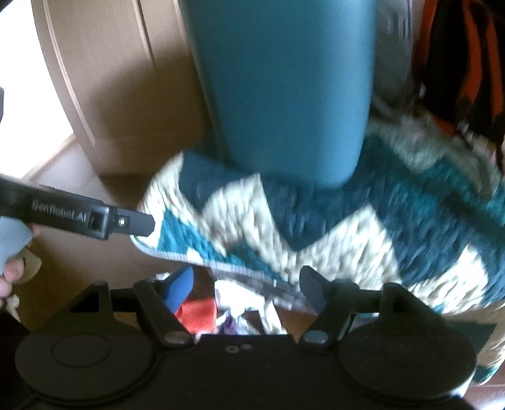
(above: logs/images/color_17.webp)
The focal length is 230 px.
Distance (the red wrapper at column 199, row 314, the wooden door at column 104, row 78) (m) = 0.90
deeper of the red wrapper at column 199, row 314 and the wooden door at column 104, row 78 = wooden door
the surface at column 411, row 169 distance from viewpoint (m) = 0.28
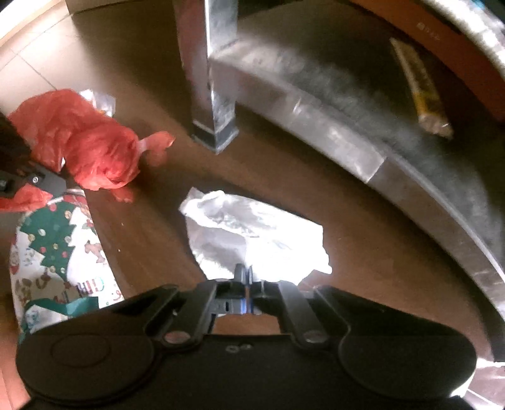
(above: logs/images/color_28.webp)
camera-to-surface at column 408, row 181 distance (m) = 0.12
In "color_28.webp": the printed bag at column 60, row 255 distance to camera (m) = 0.14
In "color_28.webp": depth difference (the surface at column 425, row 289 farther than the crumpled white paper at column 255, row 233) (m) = 0.04
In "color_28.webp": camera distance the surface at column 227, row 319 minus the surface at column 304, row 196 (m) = -0.04
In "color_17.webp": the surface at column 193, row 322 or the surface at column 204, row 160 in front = surface at column 204, row 160
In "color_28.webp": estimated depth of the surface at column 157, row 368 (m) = 0.04
